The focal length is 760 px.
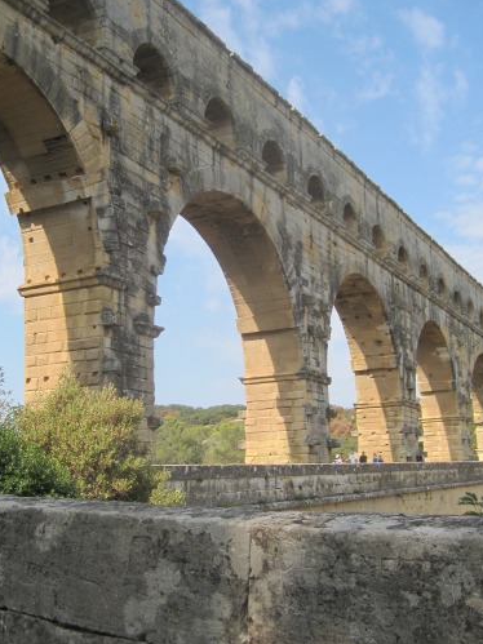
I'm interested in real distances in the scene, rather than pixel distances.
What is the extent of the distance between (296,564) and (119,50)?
10785 millimetres

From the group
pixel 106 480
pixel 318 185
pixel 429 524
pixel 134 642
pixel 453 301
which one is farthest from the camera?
pixel 453 301

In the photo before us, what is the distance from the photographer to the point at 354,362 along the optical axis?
2147 centimetres

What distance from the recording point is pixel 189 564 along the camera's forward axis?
6.59 feet

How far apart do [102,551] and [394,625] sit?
0.90m

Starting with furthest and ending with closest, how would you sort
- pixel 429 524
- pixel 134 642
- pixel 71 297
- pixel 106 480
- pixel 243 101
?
pixel 243 101 → pixel 71 297 → pixel 106 480 → pixel 134 642 → pixel 429 524

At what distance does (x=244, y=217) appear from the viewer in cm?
1494

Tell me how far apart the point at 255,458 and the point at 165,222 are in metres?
6.40

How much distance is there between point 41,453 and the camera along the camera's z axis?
5.88 m

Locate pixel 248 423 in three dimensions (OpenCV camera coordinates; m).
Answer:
(0.15, 2.22, 16.52)

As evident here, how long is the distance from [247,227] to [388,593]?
13810 millimetres

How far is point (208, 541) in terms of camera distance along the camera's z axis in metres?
2.00

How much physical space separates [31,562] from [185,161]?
1089cm

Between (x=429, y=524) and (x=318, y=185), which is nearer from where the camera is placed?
(x=429, y=524)

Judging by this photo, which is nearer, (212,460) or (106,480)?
(106,480)

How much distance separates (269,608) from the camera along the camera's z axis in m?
1.85

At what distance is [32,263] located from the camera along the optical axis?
10.8m

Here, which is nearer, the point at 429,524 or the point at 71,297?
the point at 429,524

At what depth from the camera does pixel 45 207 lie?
35.0 ft

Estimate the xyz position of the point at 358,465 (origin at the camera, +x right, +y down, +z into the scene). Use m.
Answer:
(2.04, 2.51, 13.36)

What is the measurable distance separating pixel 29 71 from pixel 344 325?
45.1 feet

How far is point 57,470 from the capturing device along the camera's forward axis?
5780mm

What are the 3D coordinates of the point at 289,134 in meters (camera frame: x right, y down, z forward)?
(1.06, -4.13, 17.01)
